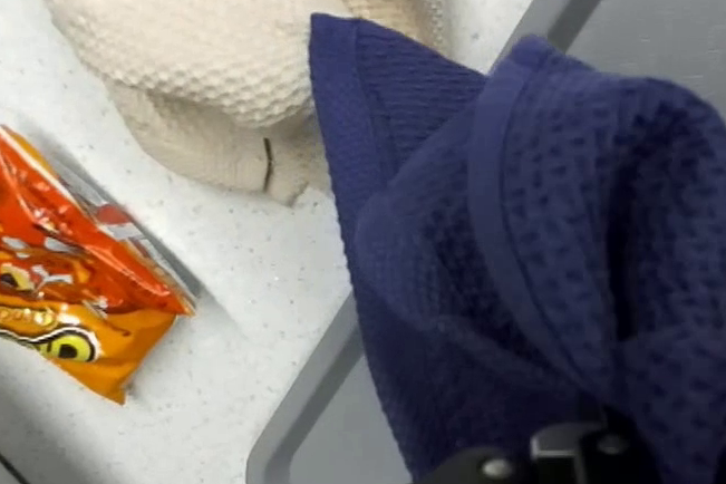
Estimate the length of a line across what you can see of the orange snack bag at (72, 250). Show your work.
Actual span ~ 8.5 cm
Opposite edges: (11, 339), (108, 199)
Span in the image = sqrt((108 - 11)**2 + (339 - 199)**2) = 170 px
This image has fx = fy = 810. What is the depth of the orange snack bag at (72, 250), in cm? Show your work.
Depth = focal length * actual span / span in the image = 810 * 8.5 / 170 = 40.5 cm
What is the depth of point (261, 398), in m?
0.45
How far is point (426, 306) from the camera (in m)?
0.16
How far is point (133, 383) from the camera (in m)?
0.47
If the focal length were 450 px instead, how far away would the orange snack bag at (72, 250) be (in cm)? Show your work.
Depth = focal length * actual span / span in the image = 450 * 8.5 / 170 = 22.5 cm
